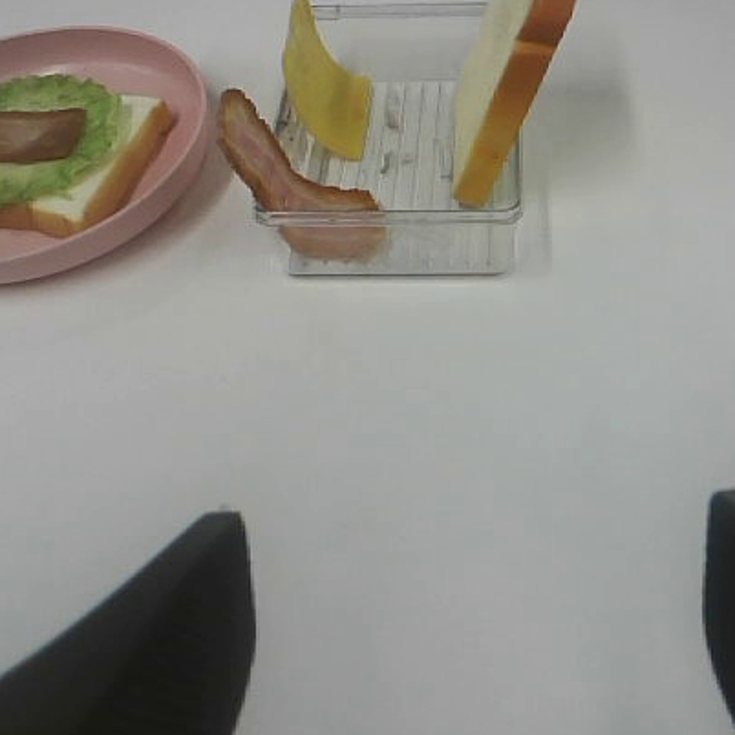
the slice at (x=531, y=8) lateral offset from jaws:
right 3.5 centimetres
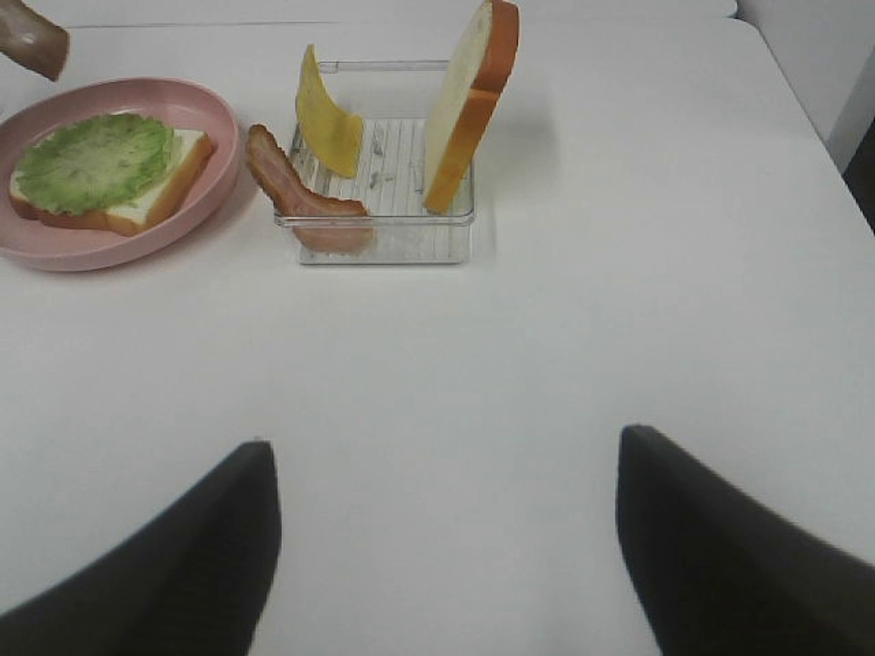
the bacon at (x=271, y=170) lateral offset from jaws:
left 9.9 centimetres
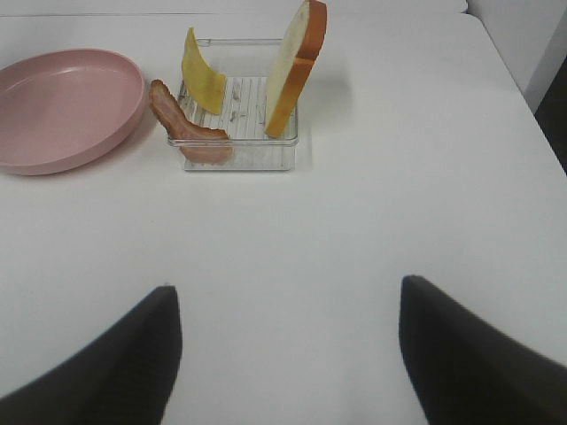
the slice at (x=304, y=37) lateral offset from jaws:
right 2.5 centimetres
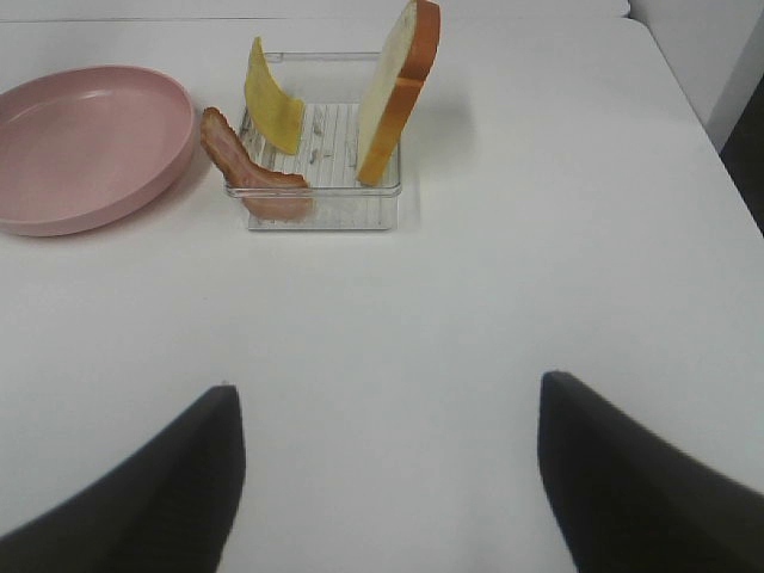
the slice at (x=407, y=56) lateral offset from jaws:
right 2.3 centimetres
